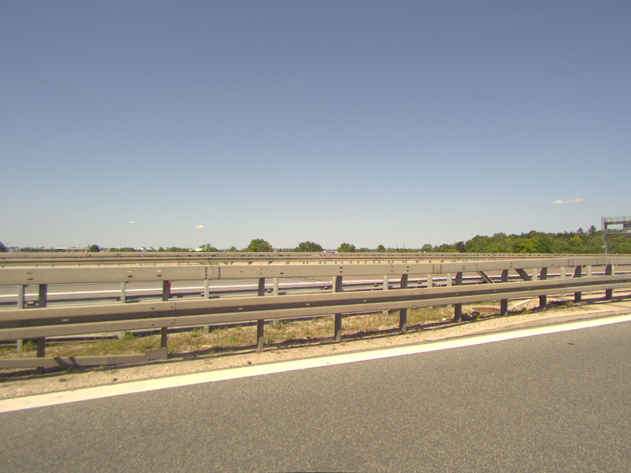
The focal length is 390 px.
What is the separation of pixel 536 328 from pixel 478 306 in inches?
97.9

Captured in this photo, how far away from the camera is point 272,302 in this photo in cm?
544

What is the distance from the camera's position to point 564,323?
7082 mm

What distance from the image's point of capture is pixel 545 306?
8.19 meters

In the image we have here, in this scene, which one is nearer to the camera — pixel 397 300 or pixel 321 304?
pixel 321 304

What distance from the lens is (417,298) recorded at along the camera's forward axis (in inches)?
256

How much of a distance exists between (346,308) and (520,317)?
3.51 metres

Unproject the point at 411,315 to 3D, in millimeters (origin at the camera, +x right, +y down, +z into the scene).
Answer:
(2000, 1582, 8042)

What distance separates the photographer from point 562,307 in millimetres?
8135

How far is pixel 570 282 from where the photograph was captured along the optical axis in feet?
28.0

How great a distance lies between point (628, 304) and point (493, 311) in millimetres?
3185

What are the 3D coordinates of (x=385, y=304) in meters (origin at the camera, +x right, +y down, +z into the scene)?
(1.14, 1.06, 6.24)

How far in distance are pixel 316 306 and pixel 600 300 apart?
25.1 ft

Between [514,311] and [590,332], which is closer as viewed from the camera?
[590,332]

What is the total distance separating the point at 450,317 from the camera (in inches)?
306

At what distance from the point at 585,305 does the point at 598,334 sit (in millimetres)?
2521

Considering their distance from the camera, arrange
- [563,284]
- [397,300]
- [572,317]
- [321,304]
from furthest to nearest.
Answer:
1. [563,284]
2. [572,317]
3. [397,300]
4. [321,304]

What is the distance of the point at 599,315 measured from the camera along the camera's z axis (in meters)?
7.73

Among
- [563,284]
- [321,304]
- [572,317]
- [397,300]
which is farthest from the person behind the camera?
[563,284]

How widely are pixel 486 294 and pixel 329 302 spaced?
335 cm

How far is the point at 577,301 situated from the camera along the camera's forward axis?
8658 mm

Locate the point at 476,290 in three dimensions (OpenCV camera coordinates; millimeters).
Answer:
(3062, 979, 7308)

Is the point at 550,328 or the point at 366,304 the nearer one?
the point at 366,304
